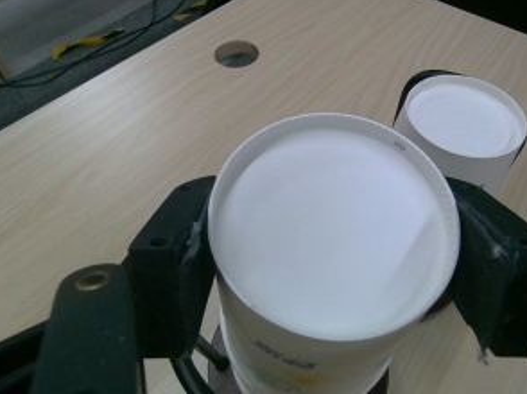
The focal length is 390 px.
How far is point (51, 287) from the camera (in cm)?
26.7
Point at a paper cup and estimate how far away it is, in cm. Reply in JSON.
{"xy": [332, 217], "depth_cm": 8.4}
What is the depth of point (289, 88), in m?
0.394
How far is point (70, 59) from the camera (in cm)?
143.4
